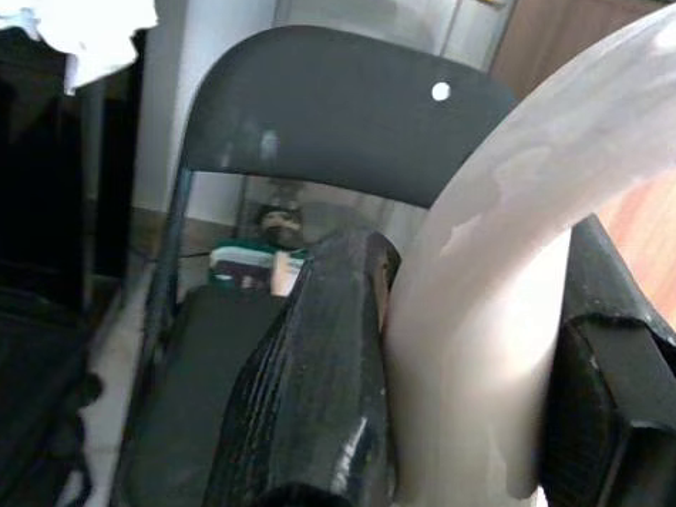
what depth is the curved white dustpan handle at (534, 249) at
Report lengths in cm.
About 5.7 cm.

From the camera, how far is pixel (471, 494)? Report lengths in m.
About 0.069 m.

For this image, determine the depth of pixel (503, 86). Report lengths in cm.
About 68.5 cm.

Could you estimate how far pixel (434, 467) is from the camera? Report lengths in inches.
About 2.7 in.

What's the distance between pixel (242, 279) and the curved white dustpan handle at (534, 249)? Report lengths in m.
About 1.004 m.

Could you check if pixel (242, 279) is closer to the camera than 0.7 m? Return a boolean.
False

